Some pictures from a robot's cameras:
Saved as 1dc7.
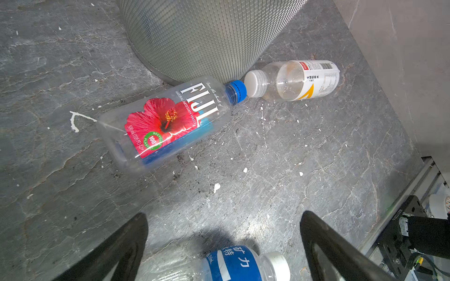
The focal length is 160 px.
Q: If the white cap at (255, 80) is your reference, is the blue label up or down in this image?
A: down
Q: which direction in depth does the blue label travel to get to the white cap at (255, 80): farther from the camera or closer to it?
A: farther
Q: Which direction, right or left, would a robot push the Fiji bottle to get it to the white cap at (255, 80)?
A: right
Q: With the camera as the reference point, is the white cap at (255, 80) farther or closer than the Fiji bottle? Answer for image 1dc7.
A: farther
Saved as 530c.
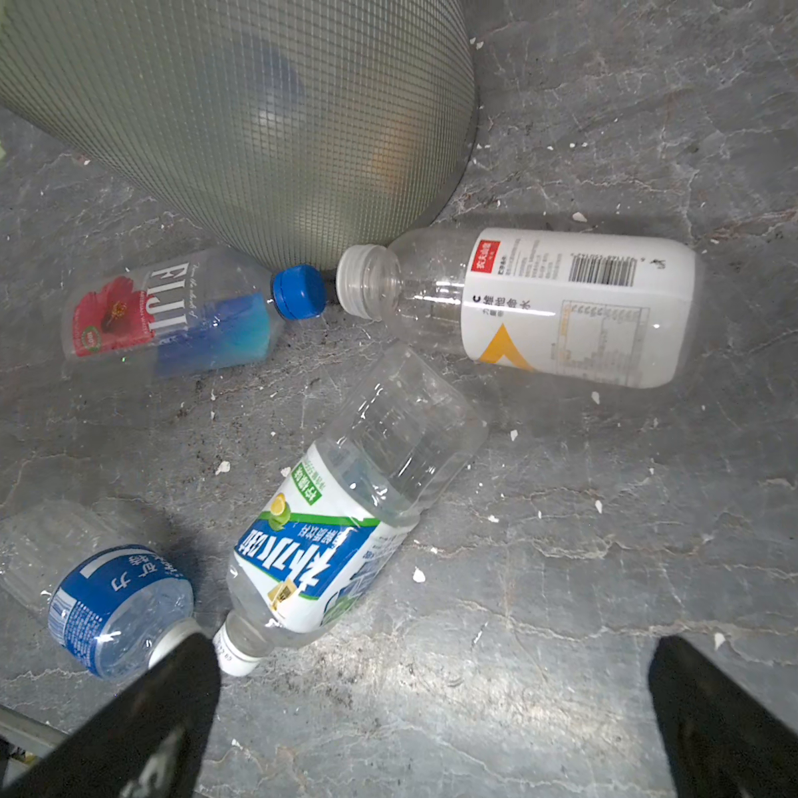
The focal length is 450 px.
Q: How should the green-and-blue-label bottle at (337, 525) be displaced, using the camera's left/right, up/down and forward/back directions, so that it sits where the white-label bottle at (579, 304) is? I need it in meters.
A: right: 0.113, up: 0.098, back: 0.022
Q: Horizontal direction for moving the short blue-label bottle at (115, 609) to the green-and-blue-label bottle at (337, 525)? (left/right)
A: right
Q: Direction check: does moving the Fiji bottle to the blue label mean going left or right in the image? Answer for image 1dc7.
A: right
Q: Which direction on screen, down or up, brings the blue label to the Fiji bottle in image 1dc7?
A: up
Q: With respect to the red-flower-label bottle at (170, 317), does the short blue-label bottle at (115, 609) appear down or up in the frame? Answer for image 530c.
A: down
